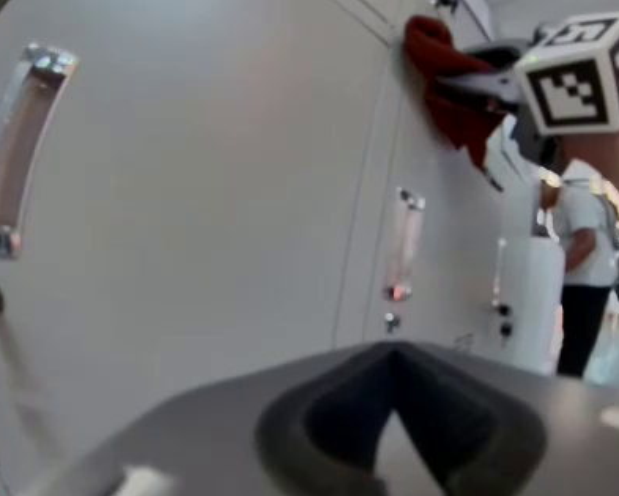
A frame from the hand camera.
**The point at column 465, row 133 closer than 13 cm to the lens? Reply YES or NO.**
NO.

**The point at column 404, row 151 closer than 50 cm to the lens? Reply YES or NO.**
YES.

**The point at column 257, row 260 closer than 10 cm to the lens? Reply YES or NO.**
NO.

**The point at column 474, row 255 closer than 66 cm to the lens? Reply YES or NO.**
YES.

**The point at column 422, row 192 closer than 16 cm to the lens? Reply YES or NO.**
NO.

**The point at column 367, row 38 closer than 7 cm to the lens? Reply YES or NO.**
NO.

